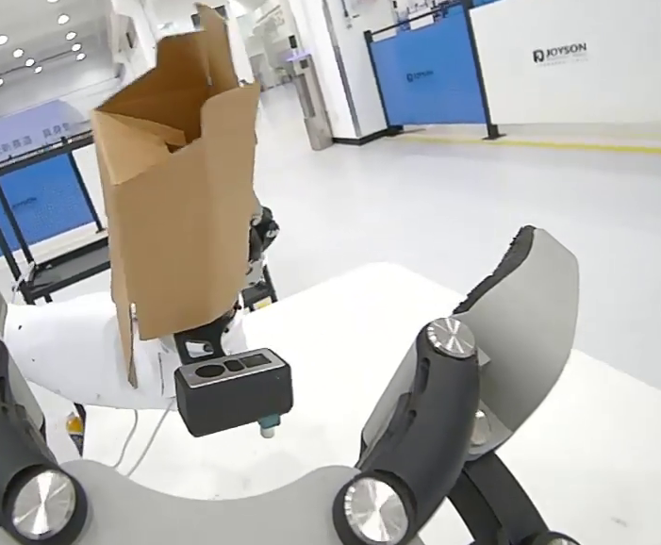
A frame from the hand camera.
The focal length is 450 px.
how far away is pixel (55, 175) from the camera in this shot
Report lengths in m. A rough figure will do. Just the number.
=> 3.4
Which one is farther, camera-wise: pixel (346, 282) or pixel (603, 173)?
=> pixel (603, 173)
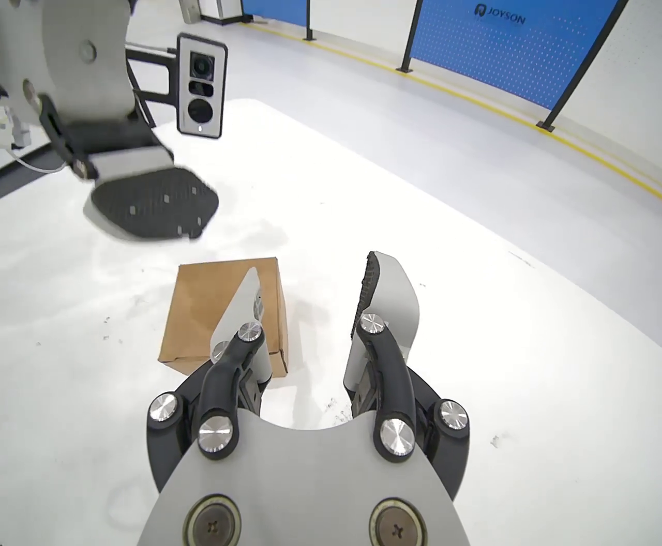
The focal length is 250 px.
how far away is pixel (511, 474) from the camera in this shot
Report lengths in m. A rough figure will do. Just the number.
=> 0.2
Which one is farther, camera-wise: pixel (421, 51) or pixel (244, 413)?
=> pixel (421, 51)
